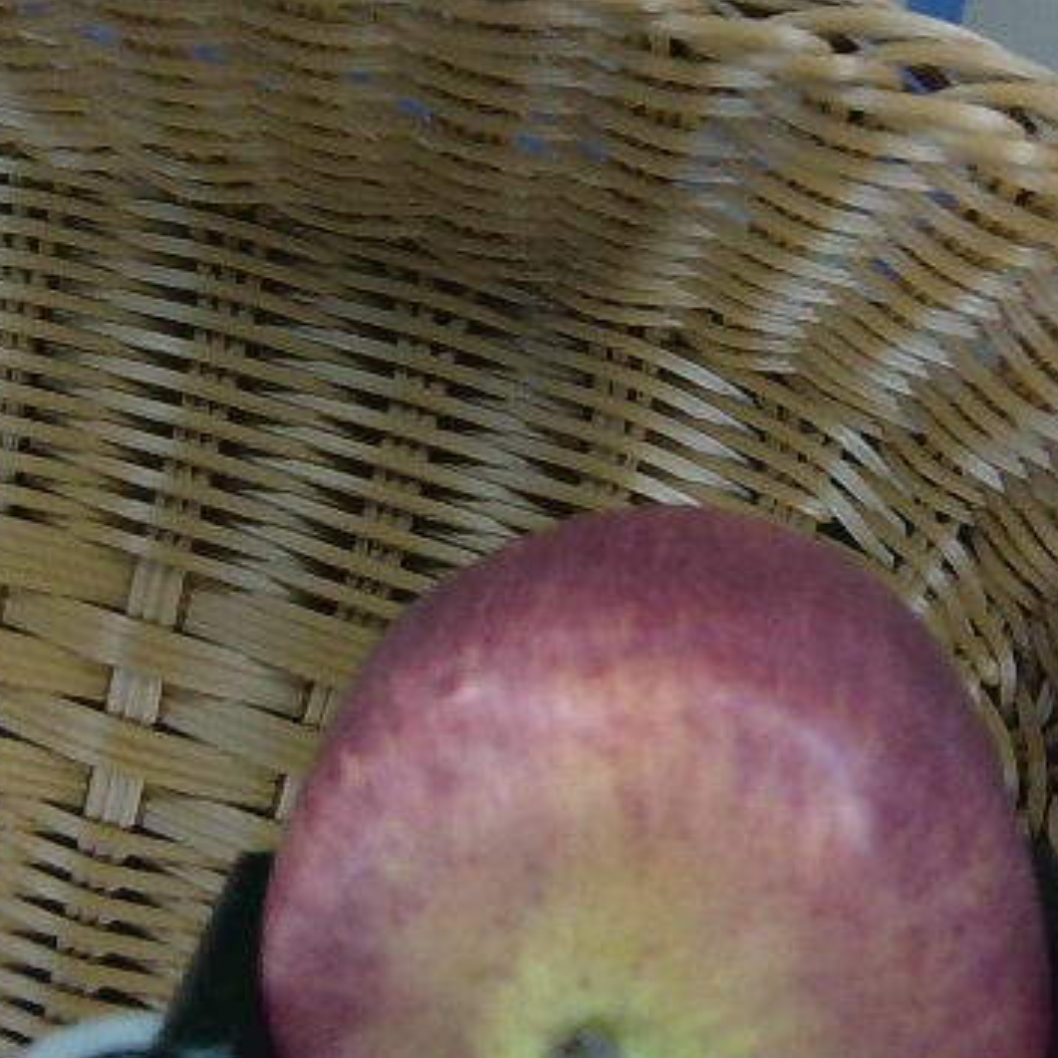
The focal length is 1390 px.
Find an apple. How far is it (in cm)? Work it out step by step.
Location: (659, 844)
Edges: (294, 812), (1014, 812)
Apparent size = 1014 - 294 = 720 px
Physical size ≈ 7.0 cm
Depth = focal length * physical size / apparent size = 1390 * 7.0 / 720 = 13.5 cm
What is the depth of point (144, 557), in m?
0.229
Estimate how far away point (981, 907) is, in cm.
12.8
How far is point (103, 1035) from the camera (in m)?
0.115
